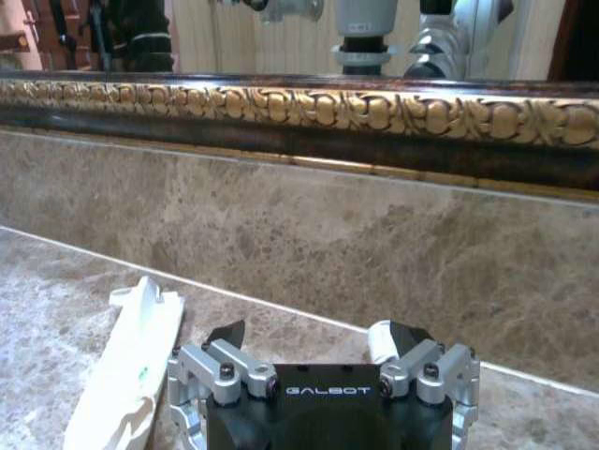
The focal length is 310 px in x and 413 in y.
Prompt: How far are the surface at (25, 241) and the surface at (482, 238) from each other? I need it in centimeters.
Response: about 59.5 cm

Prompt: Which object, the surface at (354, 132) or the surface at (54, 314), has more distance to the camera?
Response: the surface at (54, 314)

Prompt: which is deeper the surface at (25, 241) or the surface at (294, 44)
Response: the surface at (294, 44)

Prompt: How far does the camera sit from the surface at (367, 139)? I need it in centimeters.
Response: about 23.3 cm

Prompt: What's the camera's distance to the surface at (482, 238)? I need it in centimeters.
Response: about 23.3 cm

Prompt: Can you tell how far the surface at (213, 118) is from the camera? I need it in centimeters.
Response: about 26.4 cm

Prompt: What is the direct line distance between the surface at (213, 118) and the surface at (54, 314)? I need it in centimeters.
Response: about 26.3 cm

